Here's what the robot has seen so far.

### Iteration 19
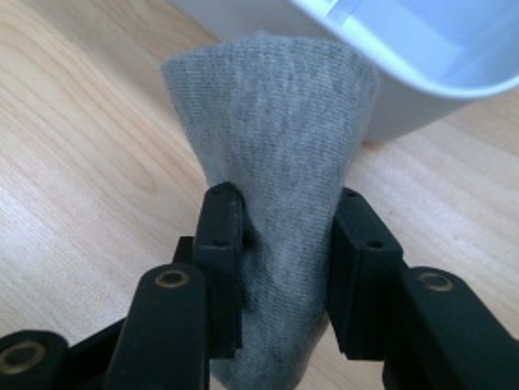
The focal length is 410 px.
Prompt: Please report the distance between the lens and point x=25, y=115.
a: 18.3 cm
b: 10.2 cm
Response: a: 18.3 cm


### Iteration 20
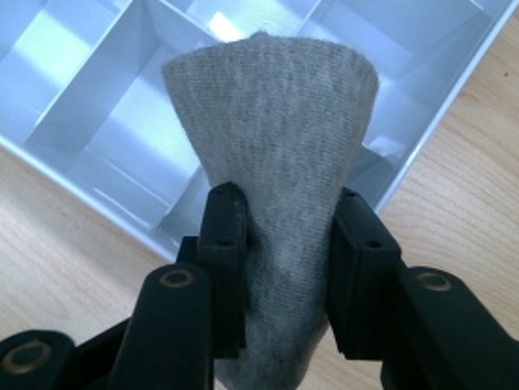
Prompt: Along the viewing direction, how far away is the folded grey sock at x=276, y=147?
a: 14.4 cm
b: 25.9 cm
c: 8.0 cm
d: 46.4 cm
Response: c: 8.0 cm

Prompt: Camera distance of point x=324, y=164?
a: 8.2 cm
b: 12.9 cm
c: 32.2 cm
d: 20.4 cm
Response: a: 8.2 cm

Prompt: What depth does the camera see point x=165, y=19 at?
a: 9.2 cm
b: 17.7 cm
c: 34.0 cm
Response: b: 17.7 cm

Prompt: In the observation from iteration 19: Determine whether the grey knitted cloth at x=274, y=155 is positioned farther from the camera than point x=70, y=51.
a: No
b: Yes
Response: a: No

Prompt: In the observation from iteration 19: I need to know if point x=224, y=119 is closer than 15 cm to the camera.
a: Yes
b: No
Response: a: Yes

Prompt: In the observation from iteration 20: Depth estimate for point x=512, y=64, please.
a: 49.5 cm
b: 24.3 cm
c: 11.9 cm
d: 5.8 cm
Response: b: 24.3 cm

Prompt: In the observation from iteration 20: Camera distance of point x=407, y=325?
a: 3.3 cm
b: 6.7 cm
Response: b: 6.7 cm

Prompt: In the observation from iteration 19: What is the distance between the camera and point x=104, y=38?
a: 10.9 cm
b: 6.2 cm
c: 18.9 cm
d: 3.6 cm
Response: c: 18.9 cm

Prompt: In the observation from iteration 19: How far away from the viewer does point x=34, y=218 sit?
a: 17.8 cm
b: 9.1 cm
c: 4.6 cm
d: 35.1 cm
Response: a: 17.8 cm

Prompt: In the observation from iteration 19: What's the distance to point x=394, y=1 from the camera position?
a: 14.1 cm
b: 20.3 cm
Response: b: 20.3 cm

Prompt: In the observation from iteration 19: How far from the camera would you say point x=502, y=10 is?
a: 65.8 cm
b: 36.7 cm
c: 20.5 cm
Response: c: 20.5 cm

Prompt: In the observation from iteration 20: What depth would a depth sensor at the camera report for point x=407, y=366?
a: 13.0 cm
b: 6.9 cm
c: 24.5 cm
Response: b: 6.9 cm

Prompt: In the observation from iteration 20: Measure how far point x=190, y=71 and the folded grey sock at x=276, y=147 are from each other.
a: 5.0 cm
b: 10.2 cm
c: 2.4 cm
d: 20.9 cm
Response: c: 2.4 cm

